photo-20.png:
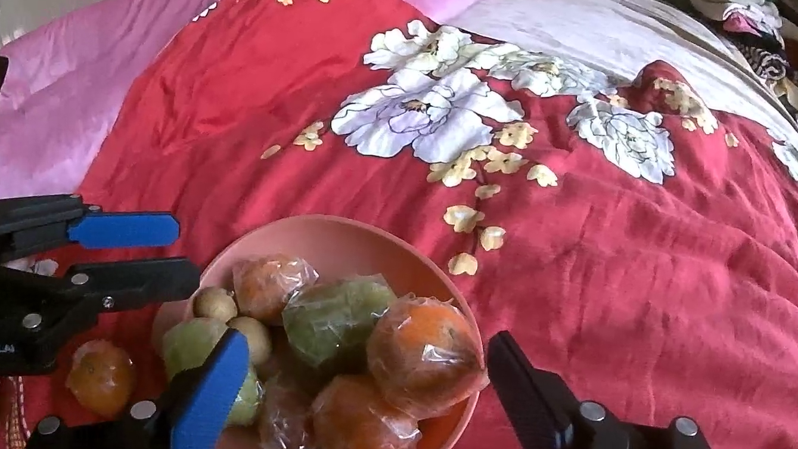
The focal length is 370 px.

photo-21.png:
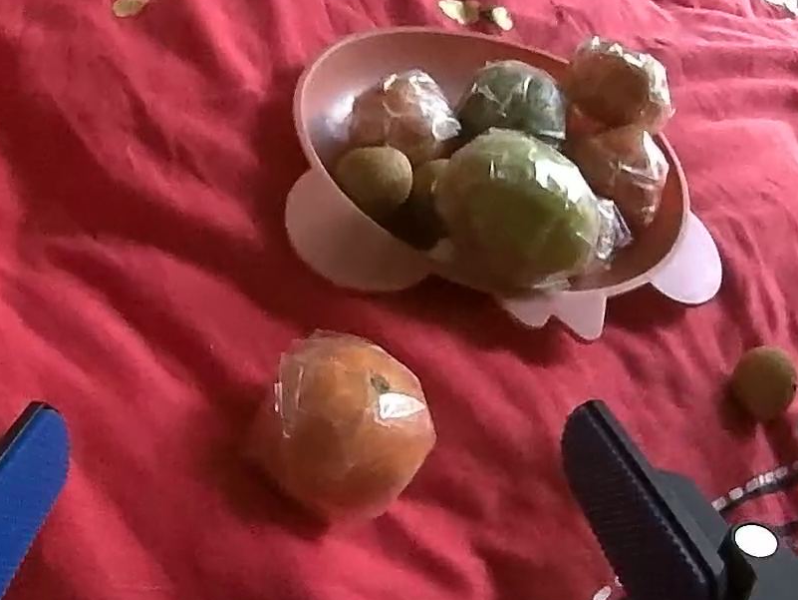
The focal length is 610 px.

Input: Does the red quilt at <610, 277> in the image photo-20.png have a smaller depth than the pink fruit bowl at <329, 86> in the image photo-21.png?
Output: Yes
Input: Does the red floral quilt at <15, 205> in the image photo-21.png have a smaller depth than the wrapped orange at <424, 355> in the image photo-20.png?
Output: No
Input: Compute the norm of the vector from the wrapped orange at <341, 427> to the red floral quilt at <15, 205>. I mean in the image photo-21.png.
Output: Around 5.2 inches
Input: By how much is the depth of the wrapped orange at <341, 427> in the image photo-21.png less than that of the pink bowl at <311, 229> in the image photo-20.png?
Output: 3.2 inches
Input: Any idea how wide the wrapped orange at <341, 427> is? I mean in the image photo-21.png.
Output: Around 1.4 inches
